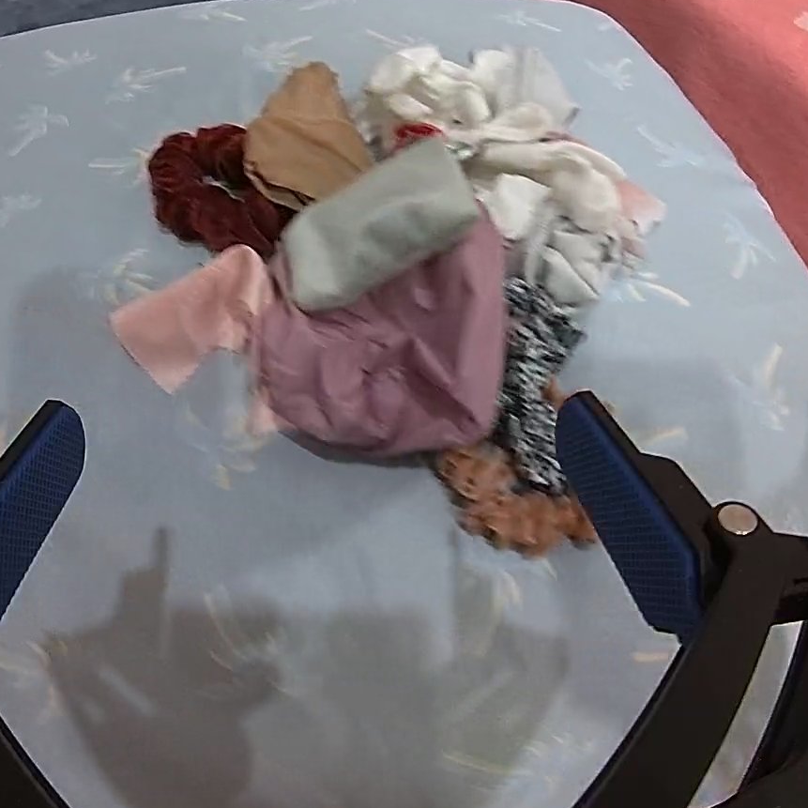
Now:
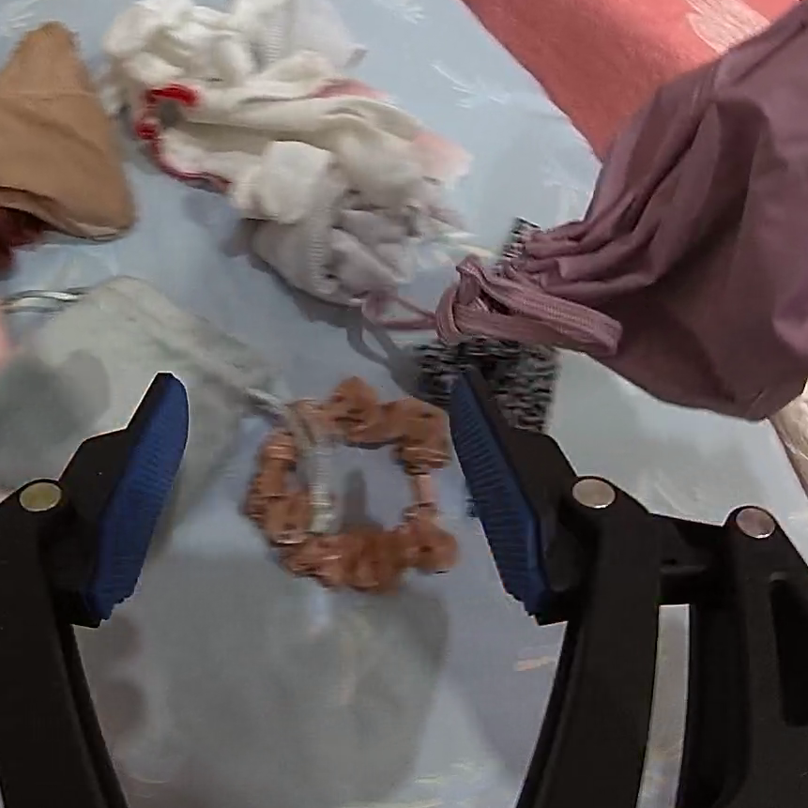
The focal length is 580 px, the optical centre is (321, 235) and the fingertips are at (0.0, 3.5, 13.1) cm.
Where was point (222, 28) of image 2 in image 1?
[464, 80]
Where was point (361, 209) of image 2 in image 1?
[569, 232]
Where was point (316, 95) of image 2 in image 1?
[539, 140]
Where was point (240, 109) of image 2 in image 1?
[477, 147]
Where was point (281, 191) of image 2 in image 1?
[506, 213]
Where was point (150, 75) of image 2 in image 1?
[406, 112]
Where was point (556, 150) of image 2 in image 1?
[740, 211]
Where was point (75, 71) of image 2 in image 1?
[338, 104]
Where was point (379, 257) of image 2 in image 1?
[580, 274]
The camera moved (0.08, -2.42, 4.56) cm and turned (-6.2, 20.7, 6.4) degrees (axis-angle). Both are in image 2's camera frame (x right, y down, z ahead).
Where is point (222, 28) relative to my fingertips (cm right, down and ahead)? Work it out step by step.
Match in image 1: (464, 80)
Lens distortion: too large to triangulate
Estimated depth ≈ 21.5 cm
Right of the camera ≈ -3.9 cm
Down from the camera ≈ -8.1 cm
Offset = (right, down, depth) − fingertips = (-3.9, -8.1, 21.5) − (0.0, 3.5, 13.1) = (-3.9, -11.6, 8.4) cm
Would the fingertips close on that exact spot? no
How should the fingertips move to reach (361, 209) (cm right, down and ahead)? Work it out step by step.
Match in image 1: (569, 232)
Lens distortion: noticeable, but triangulation still works here
With the camera's turn undone = (569, 232) rotated by (6.2, -20.7, -6.4) degrees = (342, 157)
Parallax in y = 157 − 209 = -52 px
Pixels from centre = 157 − 235 = -78 px
Depth = (focal length × move down − pixels from centre × move ahead) ÷ parallax = (580 × (-2.42) − (-78) × 4.56) ÷ (-52) = (-1403.6 − (-355.68)) ÷ (-52) = -1047.92 ÷ (-52) = 20.2 cm
Right of the camera = (x − centre x) × depth ÷ focal length = (361 − 321) × 20.2 ÷ 580 = 1.4 cm
Down from the camera = (y − centre y) × depth ÷ focal length = (209 − 235) × 20.2 ÷ 580 = -0.9 cm
Offset = (right, down, depth) − fingertips = (1.4, -0.9, 20.2) − (0.0, 3.5, 13.1) = (1.4, -4.4, 7.1) cm
Would the fingertips close on that exact spot? no
